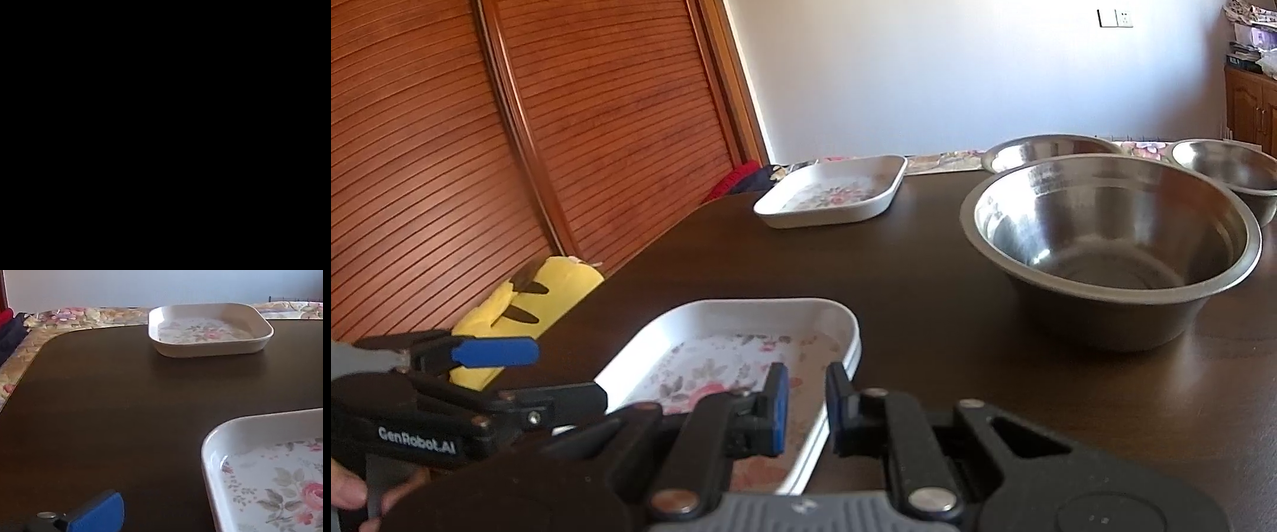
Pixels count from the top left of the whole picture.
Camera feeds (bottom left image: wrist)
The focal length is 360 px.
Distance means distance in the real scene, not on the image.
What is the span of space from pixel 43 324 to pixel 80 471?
3.799 ft

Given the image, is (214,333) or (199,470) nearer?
(199,470)

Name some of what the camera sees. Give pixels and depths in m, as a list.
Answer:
- worktop (122,405): 0.322 m

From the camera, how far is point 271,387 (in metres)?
0.328

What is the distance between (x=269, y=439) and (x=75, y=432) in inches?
6.14

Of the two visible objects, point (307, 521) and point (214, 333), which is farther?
point (214, 333)

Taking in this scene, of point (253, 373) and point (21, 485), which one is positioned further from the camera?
point (253, 373)

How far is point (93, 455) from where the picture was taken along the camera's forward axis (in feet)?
0.869

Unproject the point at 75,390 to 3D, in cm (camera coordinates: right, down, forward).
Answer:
(-8.7, -1.0, 35.4)

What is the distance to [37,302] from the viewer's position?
218.0 centimetres

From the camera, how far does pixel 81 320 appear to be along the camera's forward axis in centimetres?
134.0

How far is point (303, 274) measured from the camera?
2034 mm

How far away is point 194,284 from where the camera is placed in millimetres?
2118

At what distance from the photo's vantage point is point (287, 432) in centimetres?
24.0

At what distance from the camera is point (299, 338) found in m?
0.433

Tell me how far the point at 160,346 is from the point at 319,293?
208.7 centimetres

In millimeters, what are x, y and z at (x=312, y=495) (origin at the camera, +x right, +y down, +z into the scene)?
(90, 58, 197)

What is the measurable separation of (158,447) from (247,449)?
6.7 cm
